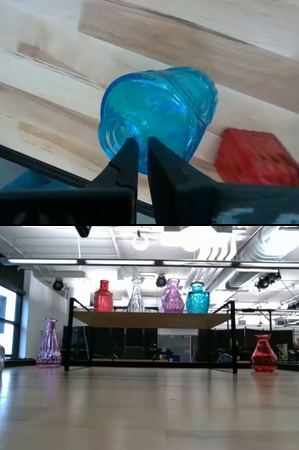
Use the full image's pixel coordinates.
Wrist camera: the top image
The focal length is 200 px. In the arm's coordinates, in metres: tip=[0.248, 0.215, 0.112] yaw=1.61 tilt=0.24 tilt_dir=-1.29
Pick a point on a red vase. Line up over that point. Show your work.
Red vase: at (256, 158)
Going straight down, the gripper lands at: (158, 85)
Gap right in the image ≈ 0.094 m
Gap up in the image ≈ -0.049 m
Image right, in the arm's axes = (cos(yaw), sin(yaw)) = (cos(1.61), sin(1.61)) = (-0.039, 0.999)
Image up, in the arm's axes = (-sin(yaw), cos(yaw)) = (-0.999, -0.039)
Move = gap right × image right + gap up × image up = 0.094 × (-0.039, 0.999) + (-0.049) × (-0.999, -0.039) = (0.045, 0.096) m
New position = tip + move = (0.248, 0.215) + (0.045, 0.096) = (0.293, 0.311) m
Distance to move = √(0.045² + 0.096²) = 0.106 m
Already lined up (within 0.02 m)? 0.106 ≥ 0.02, so no
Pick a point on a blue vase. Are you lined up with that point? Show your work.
Blue vase: at (156, 115)
Going straight down, the gripper lands at: (158, 85)
Gap right in the image ≈ 0.006 m
Gap up in the image ≈ 0.014 m, after correcting for the viewing angle (in raw pixels, the point is below the landing spot)
Image right, in the arm's axes = (cos(yaw), sin(yaw)) = (cos(1.61), sin(1.61)) = (-0.039, 0.999)
Image up, in the arm's axes = (-sin(yaw), cos(yaw)) = (-0.999, -0.039)
Move = gap right × image right + gap up × image up = 0.006 × (-0.039, 0.999) + 0.014 × (-0.999, -0.039) = (-0.014, 0.005) m
New position = tip + move = (0.248, 0.215) + (-0.014, 0.005) = (0.234, 0.220) m
Distance to move = √((-0.014)² + 0.005²) = 0.015 m
Lined up (within 0.02 m)? 0.015 < 0.02, so yes
